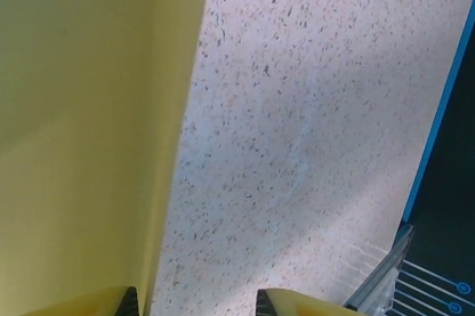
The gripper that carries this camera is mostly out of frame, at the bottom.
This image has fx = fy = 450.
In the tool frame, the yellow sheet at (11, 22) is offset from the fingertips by 4.6 centimetres to the left, 5.0 centimetres up and 4.2 centimetres forward.
